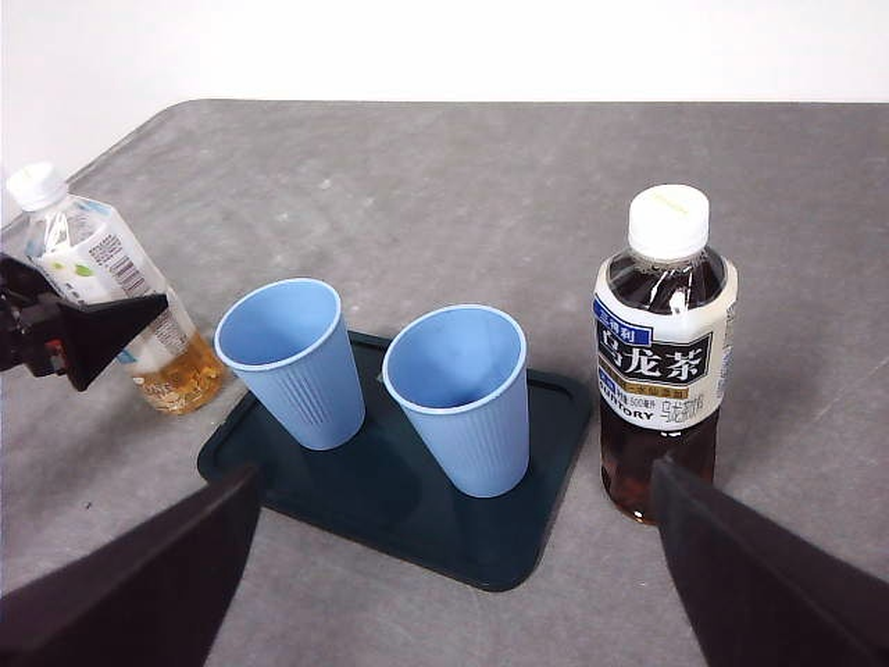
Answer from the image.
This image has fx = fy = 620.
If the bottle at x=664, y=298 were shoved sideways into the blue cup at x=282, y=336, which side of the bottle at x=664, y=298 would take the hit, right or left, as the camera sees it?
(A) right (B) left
(B) left
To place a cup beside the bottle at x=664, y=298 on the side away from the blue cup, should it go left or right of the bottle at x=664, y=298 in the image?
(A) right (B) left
(A) right
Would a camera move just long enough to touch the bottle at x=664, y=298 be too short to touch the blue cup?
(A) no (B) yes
(B) yes
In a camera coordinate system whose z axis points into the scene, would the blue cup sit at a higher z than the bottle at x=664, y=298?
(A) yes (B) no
(A) yes
